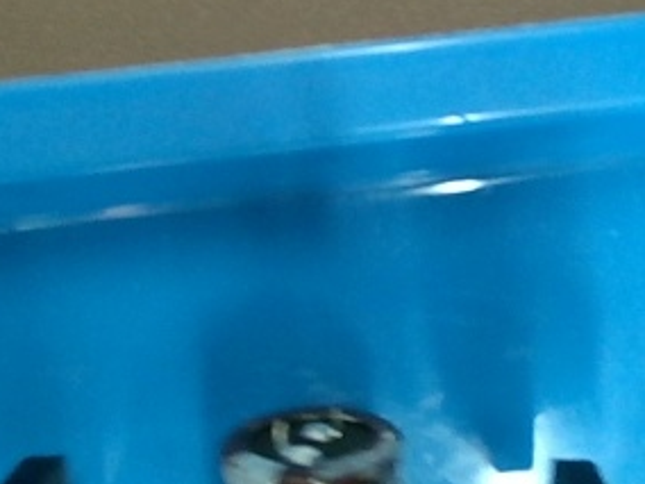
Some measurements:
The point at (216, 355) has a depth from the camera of 16.1 centimeters.
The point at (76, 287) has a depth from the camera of 15.8 centimeters.
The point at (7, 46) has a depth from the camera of 15.3 centimeters.
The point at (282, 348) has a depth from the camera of 16.1 centimeters.
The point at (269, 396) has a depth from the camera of 16.2 centimeters.
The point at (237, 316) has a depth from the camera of 16.0 centimeters.
